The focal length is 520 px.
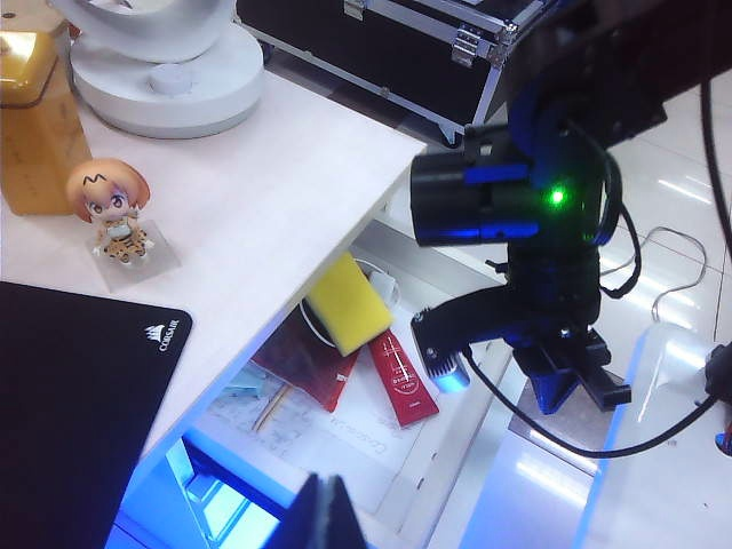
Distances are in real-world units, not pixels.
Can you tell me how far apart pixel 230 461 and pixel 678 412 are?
0.396 m

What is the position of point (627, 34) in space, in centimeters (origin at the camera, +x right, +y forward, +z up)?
(11.0, 22.9, 10.6)

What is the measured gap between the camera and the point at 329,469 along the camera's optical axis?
525mm

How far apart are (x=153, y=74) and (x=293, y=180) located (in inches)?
6.75

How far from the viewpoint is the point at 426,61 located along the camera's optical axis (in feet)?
5.442

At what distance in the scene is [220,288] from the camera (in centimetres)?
45.1

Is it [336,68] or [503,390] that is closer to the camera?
[503,390]

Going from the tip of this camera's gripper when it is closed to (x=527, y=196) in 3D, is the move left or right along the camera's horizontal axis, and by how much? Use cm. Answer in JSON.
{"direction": "right", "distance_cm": 9.6}

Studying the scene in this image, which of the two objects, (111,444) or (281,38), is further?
(281,38)

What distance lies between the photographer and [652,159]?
2.008m

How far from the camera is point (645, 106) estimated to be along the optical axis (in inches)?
9.73

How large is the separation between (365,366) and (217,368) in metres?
0.233

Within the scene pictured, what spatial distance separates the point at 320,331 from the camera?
1.965 feet

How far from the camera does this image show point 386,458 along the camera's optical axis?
53.9cm

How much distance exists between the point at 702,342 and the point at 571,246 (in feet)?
0.918

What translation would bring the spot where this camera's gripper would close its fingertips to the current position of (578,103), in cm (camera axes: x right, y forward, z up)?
(10.6, 15.6, 12.1)

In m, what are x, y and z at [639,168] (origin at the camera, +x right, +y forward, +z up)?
(0.990, 1.957, 0.402)

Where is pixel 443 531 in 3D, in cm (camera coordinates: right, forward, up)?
(4.9, 38.0, -18.6)

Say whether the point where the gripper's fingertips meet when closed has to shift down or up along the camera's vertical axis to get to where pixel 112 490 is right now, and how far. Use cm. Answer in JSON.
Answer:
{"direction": "down", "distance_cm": 10.0}

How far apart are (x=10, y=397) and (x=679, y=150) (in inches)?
91.71

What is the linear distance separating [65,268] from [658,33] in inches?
17.79

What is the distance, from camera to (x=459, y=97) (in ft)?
5.510

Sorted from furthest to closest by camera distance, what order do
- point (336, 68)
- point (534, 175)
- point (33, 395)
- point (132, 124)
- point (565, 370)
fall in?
point (336, 68), point (132, 124), point (33, 395), point (565, 370), point (534, 175)

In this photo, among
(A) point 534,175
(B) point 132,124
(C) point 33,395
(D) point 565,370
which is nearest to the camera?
(A) point 534,175

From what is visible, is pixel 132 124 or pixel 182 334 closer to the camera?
pixel 182 334

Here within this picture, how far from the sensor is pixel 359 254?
701 millimetres

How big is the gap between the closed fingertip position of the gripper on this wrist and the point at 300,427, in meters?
0.475
